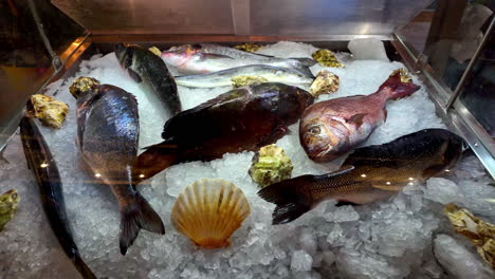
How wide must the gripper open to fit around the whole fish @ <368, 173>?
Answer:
0.091 m
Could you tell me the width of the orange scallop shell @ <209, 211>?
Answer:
0.126 m
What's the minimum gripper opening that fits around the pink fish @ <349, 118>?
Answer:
0.098 m
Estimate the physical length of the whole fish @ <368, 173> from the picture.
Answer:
0.352 m
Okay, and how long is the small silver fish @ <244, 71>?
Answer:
0.348 m
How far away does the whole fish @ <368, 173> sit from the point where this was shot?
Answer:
0.593 m
